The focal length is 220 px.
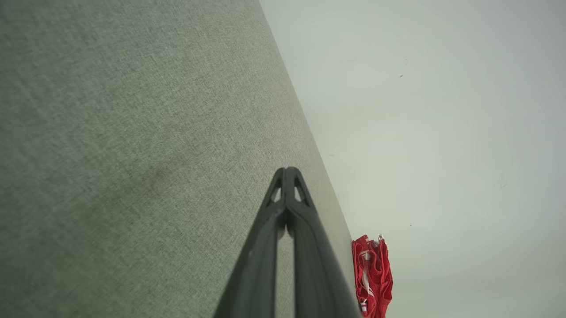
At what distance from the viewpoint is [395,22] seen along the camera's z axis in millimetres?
430

